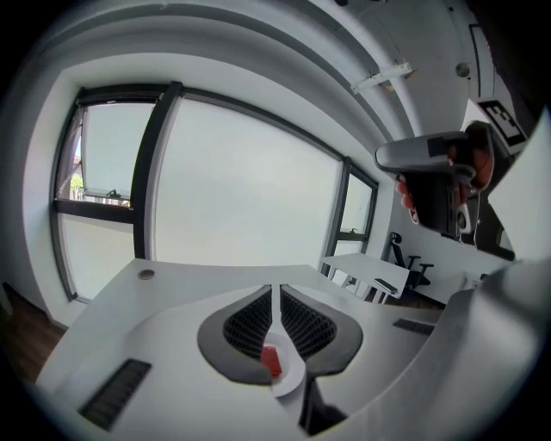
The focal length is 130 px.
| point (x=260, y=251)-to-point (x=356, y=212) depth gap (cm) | 50.9 |
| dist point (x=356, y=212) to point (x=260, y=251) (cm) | 133.4 |
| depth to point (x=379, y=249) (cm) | 156.9 |
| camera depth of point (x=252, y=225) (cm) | 95.4 |
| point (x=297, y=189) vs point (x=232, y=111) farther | point (x=297, y=189) |
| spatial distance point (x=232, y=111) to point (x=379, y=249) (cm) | 230.4 |
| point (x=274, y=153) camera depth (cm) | 92.7 |
